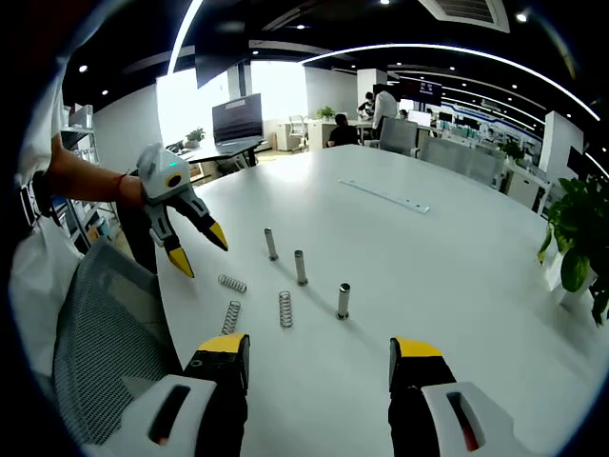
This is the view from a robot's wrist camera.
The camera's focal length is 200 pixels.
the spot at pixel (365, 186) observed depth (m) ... 0.589
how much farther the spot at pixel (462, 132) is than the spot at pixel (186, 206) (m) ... 3.140
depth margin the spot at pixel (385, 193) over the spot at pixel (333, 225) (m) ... 0.122
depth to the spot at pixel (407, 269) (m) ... 0.305
